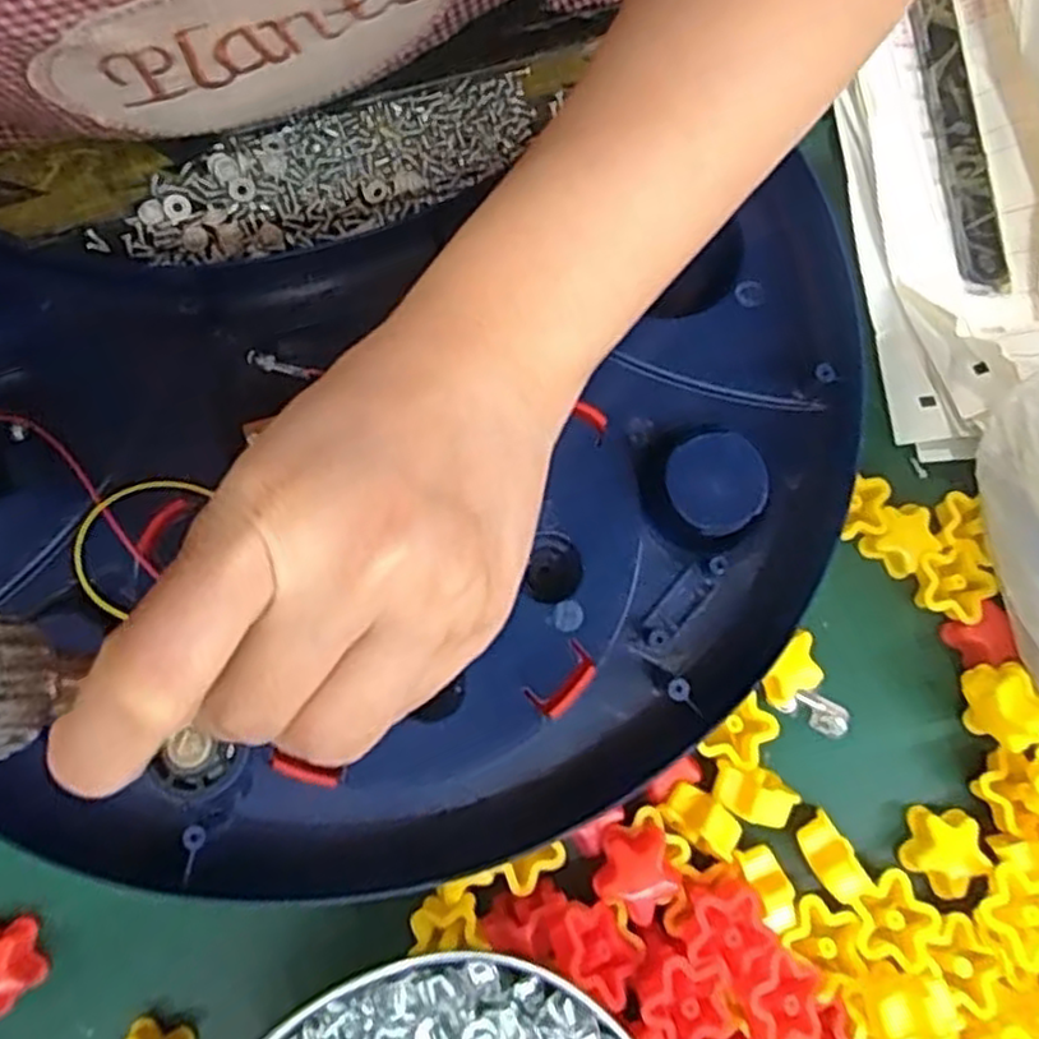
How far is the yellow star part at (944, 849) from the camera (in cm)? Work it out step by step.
Opposite edges: (949, 810), (949, 903)
Real size ≈ 3.0 cm
Size in pixels = 903 − 810 = 93 px
Focal length ≈ 840 px
Distance = focal length × real size ÷ size in pixels = 840 × 3.0 ÷ 93 = 27.1 cm
